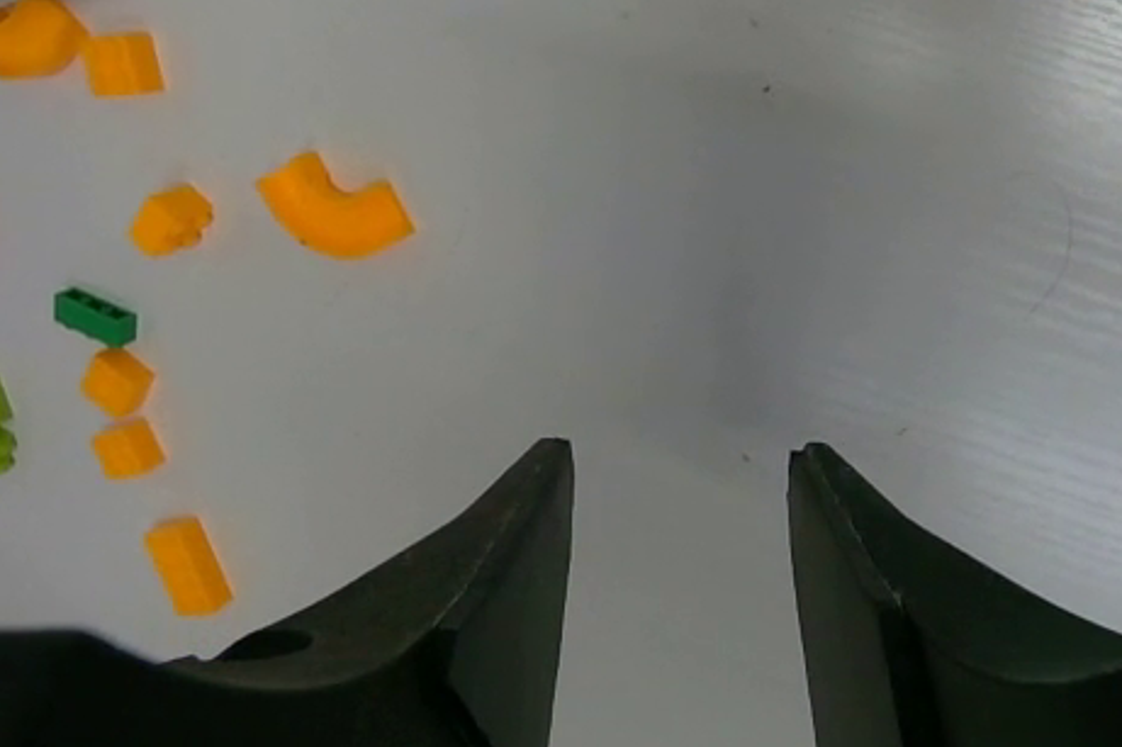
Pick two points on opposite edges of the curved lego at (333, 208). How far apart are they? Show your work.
Physical size: about 4.4 cm
Endpoints: (258, 179), (405, 237)
Size in the image = sqrt((405 - 258)^2 + (237 - 179)^2) = 158 px
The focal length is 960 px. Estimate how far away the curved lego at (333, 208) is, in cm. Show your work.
Distance from the camera = focal length * physical size / size in the image = 960 * 4.4 / 158 = 26.7 cm
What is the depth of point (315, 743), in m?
0.047
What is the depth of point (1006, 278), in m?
0.217
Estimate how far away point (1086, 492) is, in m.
0.228
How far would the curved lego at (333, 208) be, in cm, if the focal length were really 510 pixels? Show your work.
Distance from the camera = focal length * physical size / size in the image = 510 * 4.4 / 158 = 14.2 cm
